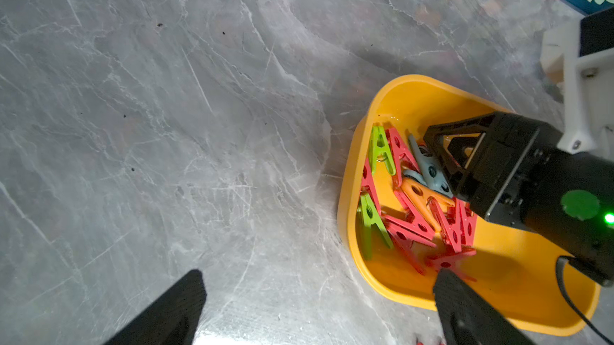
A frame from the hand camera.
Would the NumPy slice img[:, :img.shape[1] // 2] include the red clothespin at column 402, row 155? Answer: No
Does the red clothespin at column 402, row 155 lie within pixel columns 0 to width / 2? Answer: No
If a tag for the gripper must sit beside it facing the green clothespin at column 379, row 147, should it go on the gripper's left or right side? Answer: Right
